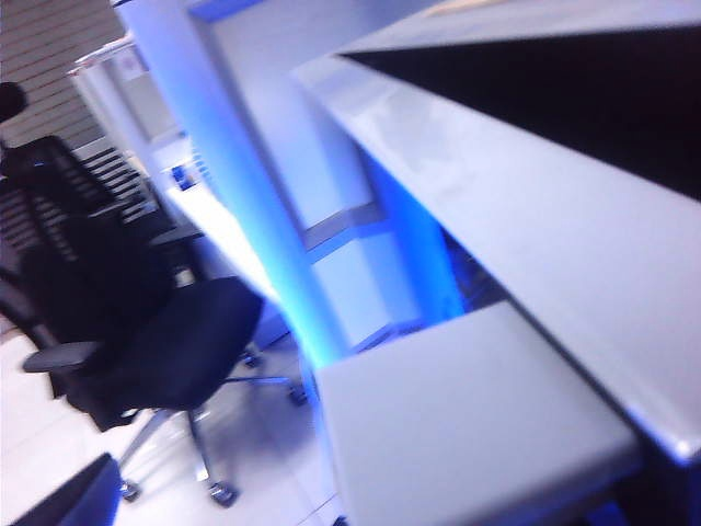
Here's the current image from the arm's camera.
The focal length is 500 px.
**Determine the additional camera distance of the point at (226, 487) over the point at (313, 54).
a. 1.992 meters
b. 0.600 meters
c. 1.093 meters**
b. 0.600 meters

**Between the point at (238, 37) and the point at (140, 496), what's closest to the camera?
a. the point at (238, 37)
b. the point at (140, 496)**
a. the point at (238, 37)

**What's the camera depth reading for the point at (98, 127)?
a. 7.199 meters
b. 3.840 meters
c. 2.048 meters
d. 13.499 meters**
c. 2.048 meters

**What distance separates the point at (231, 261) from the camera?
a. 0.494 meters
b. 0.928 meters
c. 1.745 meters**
b. 0.928 meters

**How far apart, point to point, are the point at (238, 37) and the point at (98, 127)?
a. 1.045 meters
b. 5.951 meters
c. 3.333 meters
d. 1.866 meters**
d. 1.866 meters

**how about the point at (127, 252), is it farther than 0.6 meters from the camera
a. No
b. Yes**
b. Yes

